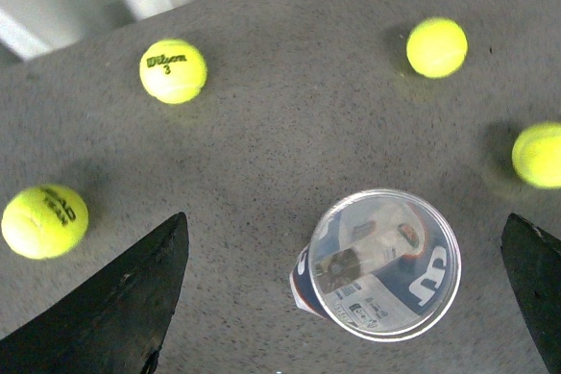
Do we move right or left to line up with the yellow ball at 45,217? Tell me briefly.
Confirmed: left.

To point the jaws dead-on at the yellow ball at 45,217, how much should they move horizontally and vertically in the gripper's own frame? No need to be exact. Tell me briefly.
It's 240 mm to the left and 151 mm down.

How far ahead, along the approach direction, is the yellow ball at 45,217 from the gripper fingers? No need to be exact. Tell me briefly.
183 mm in the pointing direction.

